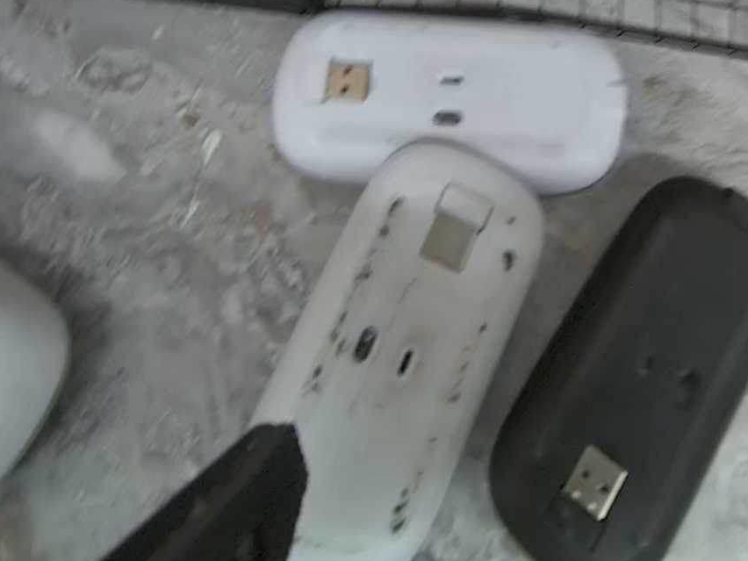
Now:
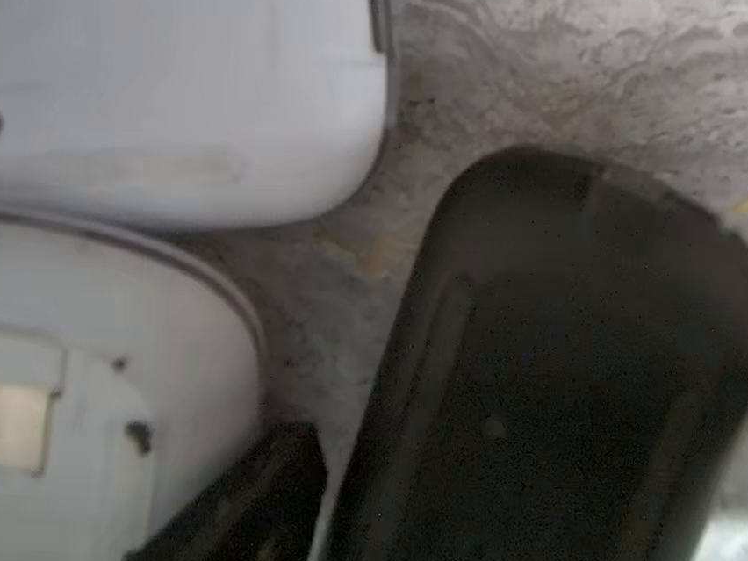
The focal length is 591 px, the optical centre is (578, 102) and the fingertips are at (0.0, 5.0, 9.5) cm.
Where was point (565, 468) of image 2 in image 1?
[699, 306]
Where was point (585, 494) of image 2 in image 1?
[711, 329]
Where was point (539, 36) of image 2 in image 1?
[666, 140]
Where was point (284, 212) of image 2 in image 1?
[572, 180]
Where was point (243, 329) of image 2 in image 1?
[542, 235]
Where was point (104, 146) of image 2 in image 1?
[506, 133]
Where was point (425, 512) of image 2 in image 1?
[633, 324]
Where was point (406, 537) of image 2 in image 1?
[622, 333]
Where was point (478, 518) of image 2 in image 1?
[658, 331]
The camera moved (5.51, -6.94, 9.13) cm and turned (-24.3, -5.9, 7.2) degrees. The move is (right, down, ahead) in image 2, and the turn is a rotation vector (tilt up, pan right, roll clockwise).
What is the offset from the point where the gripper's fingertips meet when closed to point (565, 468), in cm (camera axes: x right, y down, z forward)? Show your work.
Same point in image 1: (699, 306)
Lens distortion: small
Without the rotation = (699, 306) rotated by (24.3, 5.9, -7.2) degrees = (766, 30)
Parallax in y = 30 - 468 = -438 px
Pixels from centre = 30 - 102 = -72 px
Depth = (focal length × move down - pixels from centre × move ahead) / parallax = (591 × (-6.94) - (-72) × 9.13) / (-438) = (-4101.54 - (-657.36)) / (-438) = -3444.18 / (-438) = 7.9 cm
Right of the camera ≈ -0.2 cm
Down from the camera ≈ 4.5 cm
From the fingertips = (right, down, depth) - fingertips = (-0.2, 4.5, 7.9) - (0.0, 5.0, 9.5) = (-0.2, -0.5, -1.6) cm
Between the fingers? maybe
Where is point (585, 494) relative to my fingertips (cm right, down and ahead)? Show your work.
Same point in image 1: (711, 329)
Lens distortion: small
Without the rotation = (711, 329) rotated by (24.3, 5.9, -7.2) degrees = (778, 50)
Parallax in y = 50 - 494 = -444 px
Pixels from centre = 50 - 102 = -52 px
Depth = (focal length × move down - pixels from centre × move ahead) / parallax = (591 × (-6.94) - (-52) × 9.13) / (-444) = (-4101.54 - (-474.76)) / (-444) = -3626.78 / (-444) = 8.2 cm
Right of the camera ≈ 0.1 cm
Down from the camera ≈ 5.1 cm
From the fingertips = (right, down, depth) - fingertips = (0.1, 5.1, 8.2) - (0.0, 5.0, 9.5) = (0.1, 0.1, -1.3) cm
Between the fingers? yes
